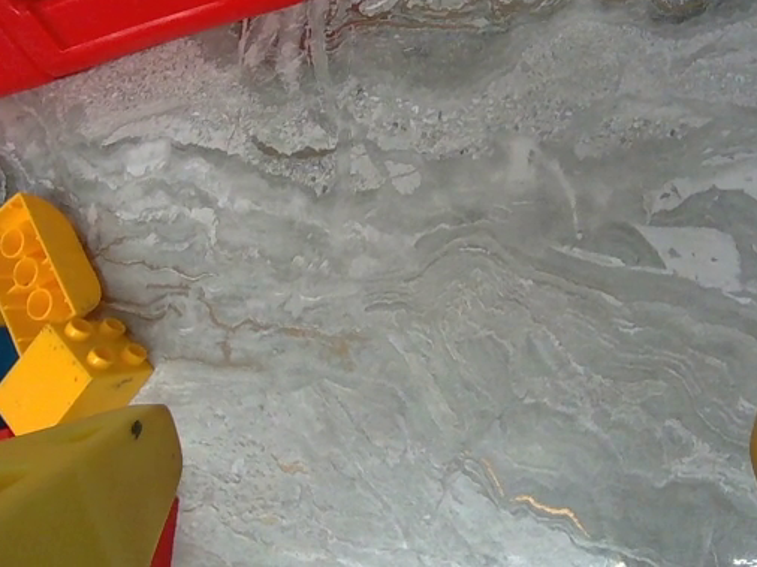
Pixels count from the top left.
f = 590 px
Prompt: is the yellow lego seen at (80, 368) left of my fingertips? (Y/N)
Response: Y.

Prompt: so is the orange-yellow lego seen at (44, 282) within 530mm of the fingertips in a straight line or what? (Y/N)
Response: Y.

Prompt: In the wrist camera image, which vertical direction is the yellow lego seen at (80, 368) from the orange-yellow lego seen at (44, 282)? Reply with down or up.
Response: Down.

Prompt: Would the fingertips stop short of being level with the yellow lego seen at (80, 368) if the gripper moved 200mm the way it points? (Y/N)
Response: N.

